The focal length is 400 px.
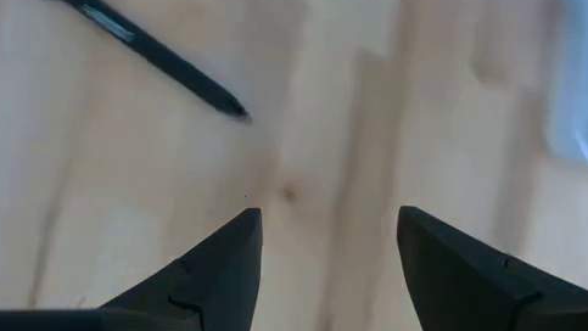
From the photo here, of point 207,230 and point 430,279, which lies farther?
point 207,230

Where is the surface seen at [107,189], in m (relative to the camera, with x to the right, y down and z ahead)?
(-0.084, 0.011, 0.180)

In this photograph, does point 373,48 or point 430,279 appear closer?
point 430,279

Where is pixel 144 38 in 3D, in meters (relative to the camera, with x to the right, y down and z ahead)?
(-0.067, -0.057, 0.178)

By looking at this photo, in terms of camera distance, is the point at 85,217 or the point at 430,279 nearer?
the point at 430,279

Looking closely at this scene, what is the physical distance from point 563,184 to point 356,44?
12.7 centimetres

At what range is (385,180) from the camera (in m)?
0.19

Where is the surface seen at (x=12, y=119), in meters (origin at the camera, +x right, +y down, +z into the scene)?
(-0.125, -0.020, 0.176)

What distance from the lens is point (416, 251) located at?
9.3 cm

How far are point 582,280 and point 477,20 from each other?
144 millimetres

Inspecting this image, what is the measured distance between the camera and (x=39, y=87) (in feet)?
0.58

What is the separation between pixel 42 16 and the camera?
17.6cm

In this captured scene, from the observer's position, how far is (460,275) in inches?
2.93

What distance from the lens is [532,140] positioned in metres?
0.20

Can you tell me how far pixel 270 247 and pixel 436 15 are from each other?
137 millimetres

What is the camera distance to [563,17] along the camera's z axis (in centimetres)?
19.3

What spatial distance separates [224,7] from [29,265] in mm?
146

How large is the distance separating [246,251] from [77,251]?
0.436ft

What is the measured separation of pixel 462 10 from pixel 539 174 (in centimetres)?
9.1

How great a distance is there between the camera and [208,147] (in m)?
0.18

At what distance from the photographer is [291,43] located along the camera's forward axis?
0.18 meters
